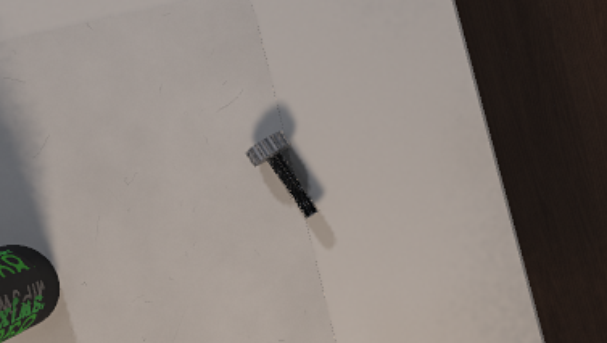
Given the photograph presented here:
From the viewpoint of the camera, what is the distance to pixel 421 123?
343mm

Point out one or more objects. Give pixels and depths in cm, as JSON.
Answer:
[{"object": "bolt", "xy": [280, 168], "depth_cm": 34.1}]

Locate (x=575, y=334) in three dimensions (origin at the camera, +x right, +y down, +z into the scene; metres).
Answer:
(0.496, 0.297, 1.002)

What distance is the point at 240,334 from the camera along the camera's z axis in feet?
1.196

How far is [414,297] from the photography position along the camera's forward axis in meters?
0.348

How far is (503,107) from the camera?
1.007 metres

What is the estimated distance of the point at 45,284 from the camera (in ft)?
1.205

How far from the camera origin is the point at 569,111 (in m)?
0.989

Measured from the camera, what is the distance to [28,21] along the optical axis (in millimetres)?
375

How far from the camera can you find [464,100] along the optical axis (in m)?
0.338
